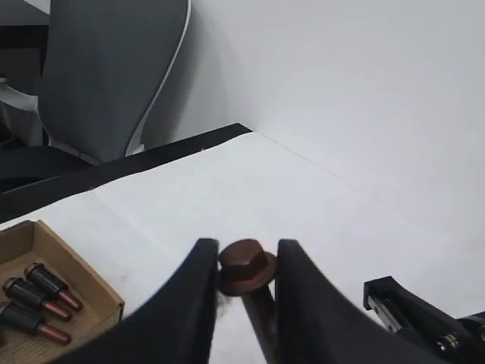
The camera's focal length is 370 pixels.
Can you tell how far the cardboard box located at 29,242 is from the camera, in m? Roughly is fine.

0.41 metres

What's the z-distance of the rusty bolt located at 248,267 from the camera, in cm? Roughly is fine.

11 centimetres

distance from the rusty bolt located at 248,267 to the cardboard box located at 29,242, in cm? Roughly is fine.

39 centimetres

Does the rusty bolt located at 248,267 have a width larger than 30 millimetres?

No

